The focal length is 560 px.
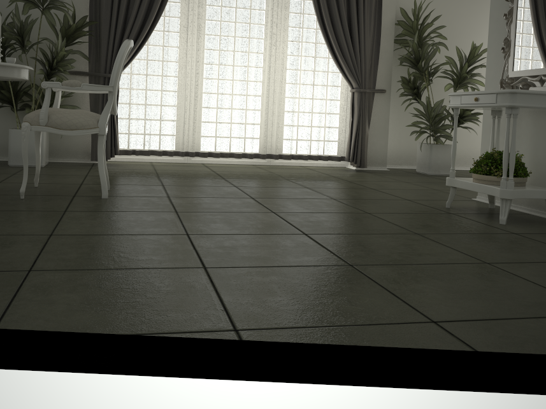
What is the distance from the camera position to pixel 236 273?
2.08m

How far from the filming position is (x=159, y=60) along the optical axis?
598cm

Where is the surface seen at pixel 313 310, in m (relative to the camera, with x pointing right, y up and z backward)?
(0.12, -0.32, -1.74)

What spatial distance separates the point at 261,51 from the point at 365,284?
4685mm

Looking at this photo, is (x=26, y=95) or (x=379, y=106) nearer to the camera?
(x=26, y=95)

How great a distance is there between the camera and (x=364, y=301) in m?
1.85

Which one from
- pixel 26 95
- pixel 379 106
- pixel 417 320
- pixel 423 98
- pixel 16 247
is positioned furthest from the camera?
pixel 423 98

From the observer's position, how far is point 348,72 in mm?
6254

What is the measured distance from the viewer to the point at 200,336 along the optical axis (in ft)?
4.89

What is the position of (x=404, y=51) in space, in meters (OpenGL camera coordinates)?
(1.67, 1.94, -7.04)

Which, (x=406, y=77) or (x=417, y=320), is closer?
(x=417, y=320)

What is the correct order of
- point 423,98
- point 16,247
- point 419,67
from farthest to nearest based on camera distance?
1. point 423,98
2. point 419,67
3. point 16,247

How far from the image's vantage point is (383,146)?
6841mm

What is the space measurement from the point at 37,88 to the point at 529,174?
4.50m

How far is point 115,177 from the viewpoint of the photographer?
481cm

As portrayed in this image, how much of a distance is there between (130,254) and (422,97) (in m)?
5.75

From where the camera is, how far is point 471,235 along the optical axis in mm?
3046

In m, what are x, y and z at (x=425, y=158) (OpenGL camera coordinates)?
(1.77, 0.54, -6.60)

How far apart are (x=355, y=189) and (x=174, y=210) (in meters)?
1.95

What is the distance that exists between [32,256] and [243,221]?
1213 mm

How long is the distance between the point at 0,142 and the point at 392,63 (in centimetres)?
468

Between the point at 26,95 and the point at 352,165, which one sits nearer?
the point at 26,95

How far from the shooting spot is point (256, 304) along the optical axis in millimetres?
1759
